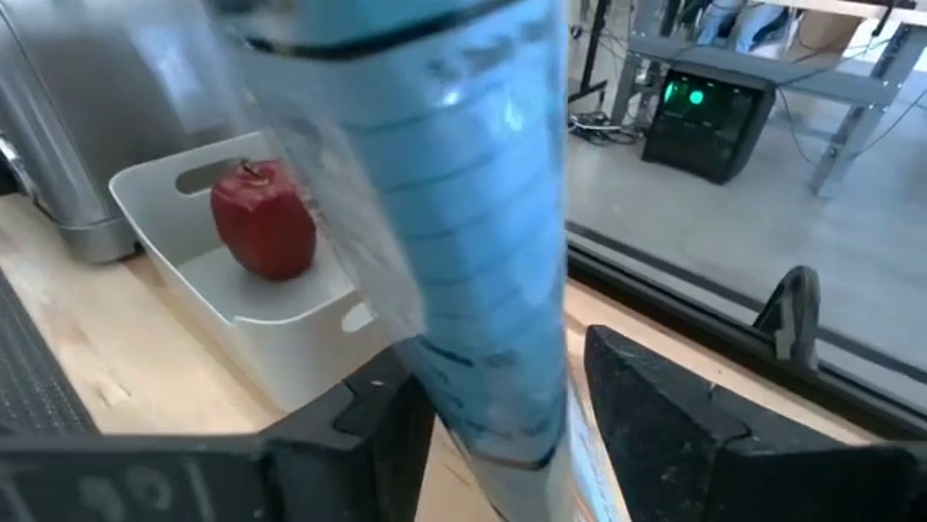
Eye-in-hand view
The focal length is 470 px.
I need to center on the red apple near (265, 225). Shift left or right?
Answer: Left
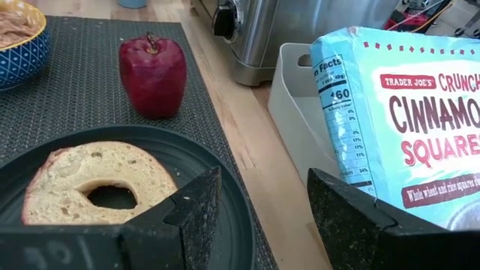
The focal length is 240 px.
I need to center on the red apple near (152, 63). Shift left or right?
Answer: Left
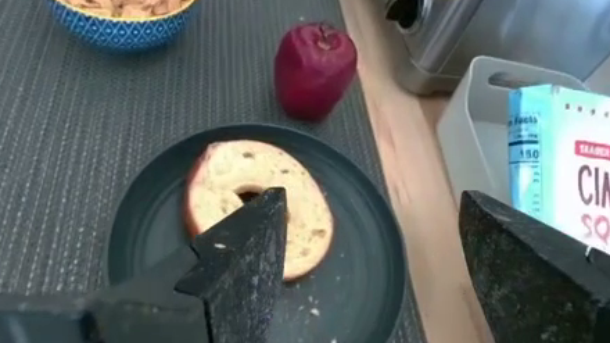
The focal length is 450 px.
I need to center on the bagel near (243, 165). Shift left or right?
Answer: Left
